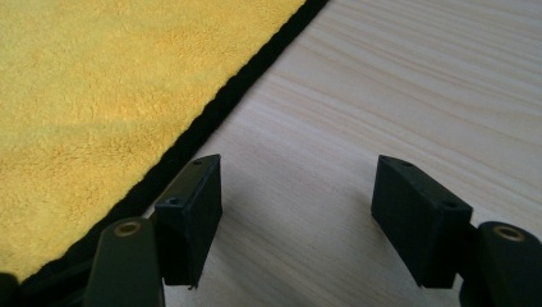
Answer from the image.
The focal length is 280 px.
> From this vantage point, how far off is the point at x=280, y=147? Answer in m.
Depth: 0.122 m.
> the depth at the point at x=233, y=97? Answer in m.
The point at x=233, y=97 sits about 0.135 m away.
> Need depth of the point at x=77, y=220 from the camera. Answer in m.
That's 0.105 m.
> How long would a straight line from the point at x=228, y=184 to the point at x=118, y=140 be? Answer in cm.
Somewhere around 5.4 cm.
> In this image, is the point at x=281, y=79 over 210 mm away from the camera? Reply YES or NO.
NO
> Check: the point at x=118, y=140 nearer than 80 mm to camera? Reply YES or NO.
NO
